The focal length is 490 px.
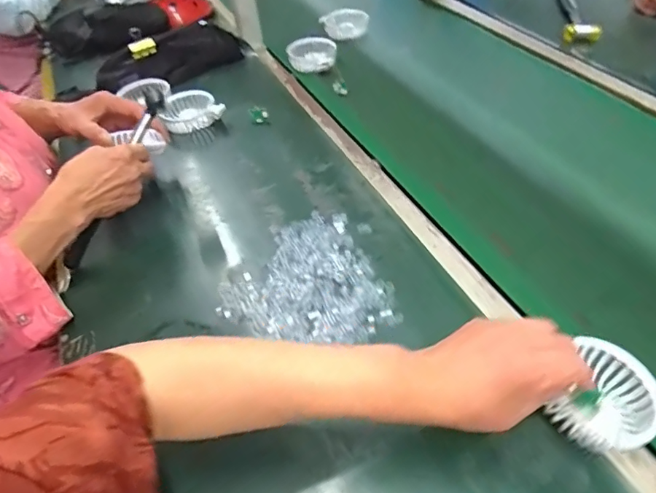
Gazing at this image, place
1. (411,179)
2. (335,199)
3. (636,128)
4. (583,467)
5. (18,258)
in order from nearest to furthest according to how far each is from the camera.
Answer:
1. (583,467)
2. (18,258)
3. (335,199)
4. (636,128)
5. (411,179)

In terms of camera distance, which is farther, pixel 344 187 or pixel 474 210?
pixel 474 210

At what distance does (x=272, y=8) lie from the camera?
122.3 cm

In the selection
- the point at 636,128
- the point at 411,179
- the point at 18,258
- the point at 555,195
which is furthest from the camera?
the point at 411,179

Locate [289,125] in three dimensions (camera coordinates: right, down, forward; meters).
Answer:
(-0.062, -0.193, 0.776)

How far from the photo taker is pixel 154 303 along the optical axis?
605 millimetres

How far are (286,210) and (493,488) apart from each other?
0.386 meters

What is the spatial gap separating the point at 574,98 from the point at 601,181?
14.2 cm

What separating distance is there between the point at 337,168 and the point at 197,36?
0.433 metres

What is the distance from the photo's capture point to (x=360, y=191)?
25.21 inches

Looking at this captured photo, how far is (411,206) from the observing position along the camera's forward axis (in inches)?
24.30

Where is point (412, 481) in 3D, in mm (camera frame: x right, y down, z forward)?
(69, 191, 396)

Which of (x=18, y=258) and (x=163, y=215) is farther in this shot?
(x=163, y=215)

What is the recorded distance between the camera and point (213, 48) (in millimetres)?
920

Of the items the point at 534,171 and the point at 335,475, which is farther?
the point at 534,171

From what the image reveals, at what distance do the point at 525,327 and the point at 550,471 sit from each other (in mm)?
131

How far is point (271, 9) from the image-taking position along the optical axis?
4.020 feet

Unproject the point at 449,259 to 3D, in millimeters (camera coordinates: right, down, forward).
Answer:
(139, 15, 556)

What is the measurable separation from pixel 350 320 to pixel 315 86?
21.48 inches

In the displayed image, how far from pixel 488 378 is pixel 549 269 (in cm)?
61.1

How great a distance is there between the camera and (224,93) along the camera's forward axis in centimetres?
86.3

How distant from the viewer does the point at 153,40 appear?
864 mm

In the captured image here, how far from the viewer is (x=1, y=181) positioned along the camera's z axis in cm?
53.1
